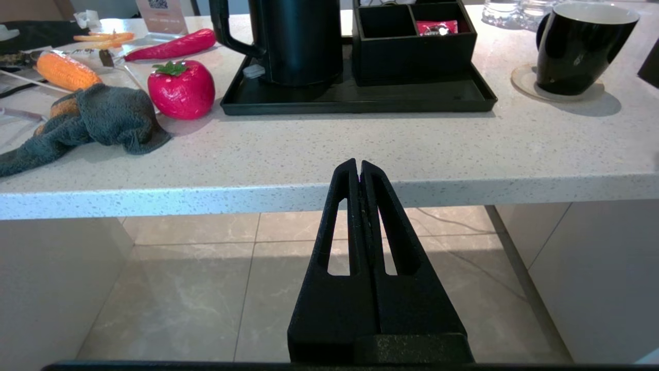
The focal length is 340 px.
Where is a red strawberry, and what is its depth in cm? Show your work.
Location: (181, 85)
Edge pixels: (181, 62), (181, 119)
Span in pixels = 119 - 62 = 57 px
Real span ≈ 7.0 cm
Distance = focal length · real span / span in pixels = 340 · 7.0 / 57 = 41.8 cm
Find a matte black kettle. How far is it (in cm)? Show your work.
Location: (296, 50)
Edge pixels: (221, 43), (341, 43)
Span in pixels = 341 - 221 = 120 px
Real span ≈ 17.4 cm
Distance = focal length · real span / span in pixels = 340 · 17.4 / 120 = 49.3 cm
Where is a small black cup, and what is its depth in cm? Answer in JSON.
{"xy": [584, 30], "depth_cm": 39.7}
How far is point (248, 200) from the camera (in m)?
0.358
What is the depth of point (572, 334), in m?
0.966
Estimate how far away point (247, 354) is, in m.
1.130
